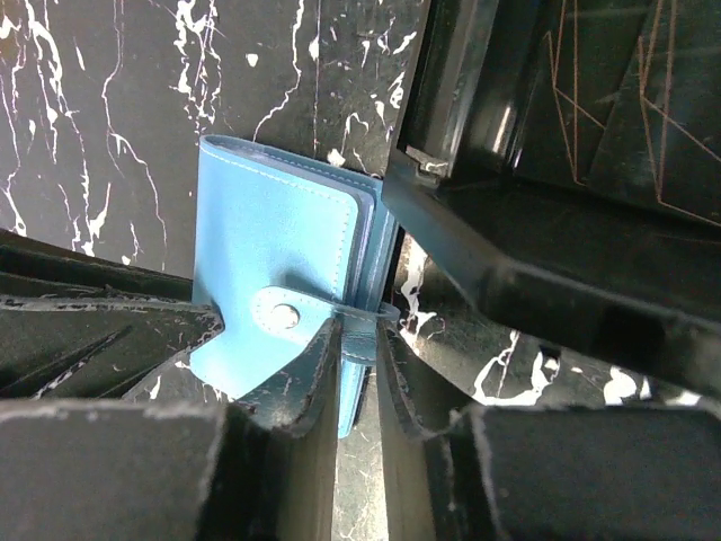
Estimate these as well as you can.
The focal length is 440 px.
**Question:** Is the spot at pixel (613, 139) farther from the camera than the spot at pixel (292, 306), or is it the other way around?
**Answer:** The spot at pixel (292, 306).

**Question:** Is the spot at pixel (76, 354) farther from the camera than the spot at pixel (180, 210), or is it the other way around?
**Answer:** The spot at pixel (180, 210).

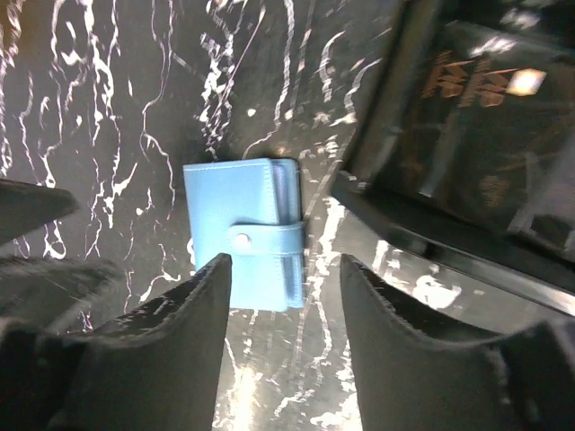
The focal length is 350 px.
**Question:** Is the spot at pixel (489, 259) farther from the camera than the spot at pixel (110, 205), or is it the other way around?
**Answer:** The spot at pixel (110, 205).

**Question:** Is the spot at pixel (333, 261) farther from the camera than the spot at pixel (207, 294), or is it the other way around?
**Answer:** The spot at pixel (333, 261).

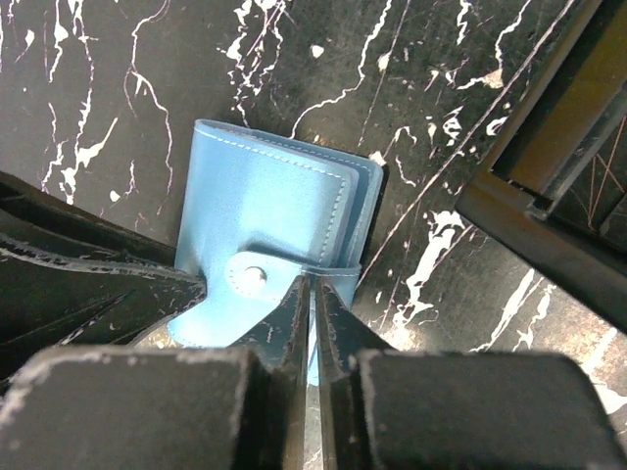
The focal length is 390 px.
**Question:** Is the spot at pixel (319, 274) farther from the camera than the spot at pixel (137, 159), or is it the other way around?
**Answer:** The spot at pixel (137, 159).

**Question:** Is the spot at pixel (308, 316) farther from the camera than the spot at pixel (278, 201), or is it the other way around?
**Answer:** The spot at pixel (278, 201).

